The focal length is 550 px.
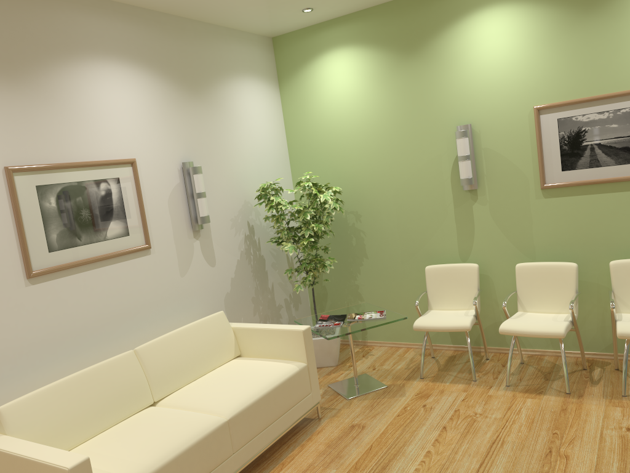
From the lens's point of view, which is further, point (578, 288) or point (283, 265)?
point (283, 265)

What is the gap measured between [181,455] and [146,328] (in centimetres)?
138

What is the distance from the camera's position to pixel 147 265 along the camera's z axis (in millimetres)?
4199

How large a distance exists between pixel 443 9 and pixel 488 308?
2.72m

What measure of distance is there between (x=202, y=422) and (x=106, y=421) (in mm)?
605

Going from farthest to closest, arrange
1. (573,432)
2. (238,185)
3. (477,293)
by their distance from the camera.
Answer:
(238,185)
(477,293)
(573,432)

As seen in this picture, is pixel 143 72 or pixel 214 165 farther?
pixel 214 165

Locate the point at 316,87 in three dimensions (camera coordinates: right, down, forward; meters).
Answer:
(0.02, -1.53, 5.60)

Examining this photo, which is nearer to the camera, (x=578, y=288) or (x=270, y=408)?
(x=270, y=408)

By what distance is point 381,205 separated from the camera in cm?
545

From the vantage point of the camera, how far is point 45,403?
10.1 feet

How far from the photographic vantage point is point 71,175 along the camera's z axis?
12.1ft

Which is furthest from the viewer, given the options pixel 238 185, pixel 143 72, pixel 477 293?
pixel 238 185

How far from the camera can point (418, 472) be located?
10.9 ft

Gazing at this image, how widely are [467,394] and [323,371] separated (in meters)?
1.47

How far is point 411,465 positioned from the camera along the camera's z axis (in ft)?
11.2

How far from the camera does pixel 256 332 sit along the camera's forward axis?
14.2 ft

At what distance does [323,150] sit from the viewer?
5.69 meters

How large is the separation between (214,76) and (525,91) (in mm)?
2722

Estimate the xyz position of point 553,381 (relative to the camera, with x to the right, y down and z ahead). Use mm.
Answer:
(1889, 1148, 4323)

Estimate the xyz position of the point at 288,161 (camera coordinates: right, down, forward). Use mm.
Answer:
(-290, -815, 5902)

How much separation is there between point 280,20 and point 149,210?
229 cm

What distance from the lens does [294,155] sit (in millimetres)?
5881
